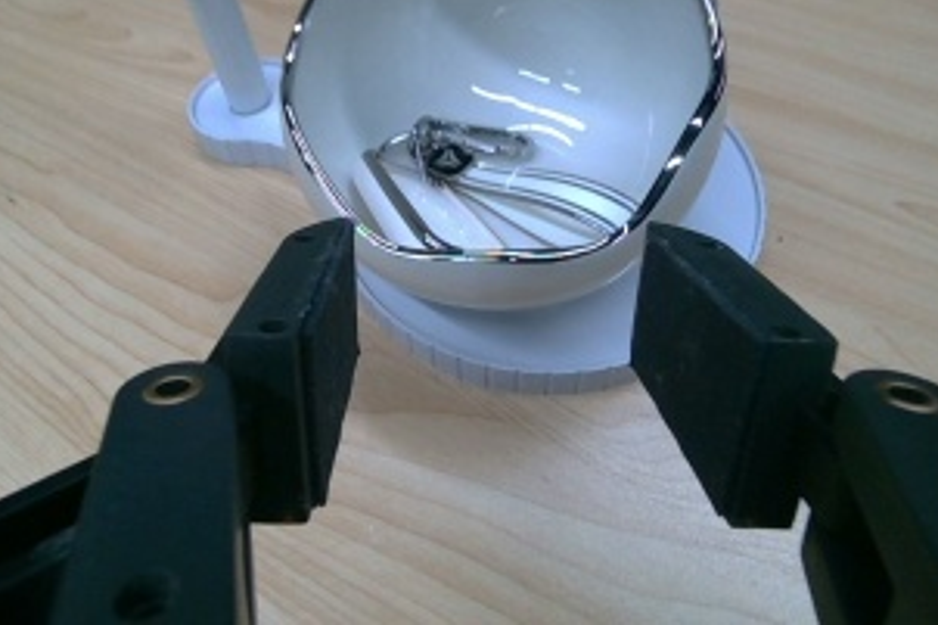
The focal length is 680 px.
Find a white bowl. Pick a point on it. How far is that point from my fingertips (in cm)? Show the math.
Where the fingertips would meet: pixel (496, 291), depth ≈ 11.2 cm
White bowl: pixel (504, 73), depth ≈ 26.0 cm
Ahead = object depth - fingertip depth = 26.0 - 11.2 = 14.8 cm
Right of the fingertips ≈ 1.5 cm
Down from the fingertips ≈ -7.5 cm
Distance = sqrt(ahead^2 + right^2 + down^2) = sqrt(14.8^2 + 1.5^2 + (-7.5)^2) = 16.7 cm
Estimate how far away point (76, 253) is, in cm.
28.9
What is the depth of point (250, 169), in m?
0.308
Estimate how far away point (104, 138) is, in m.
0.330
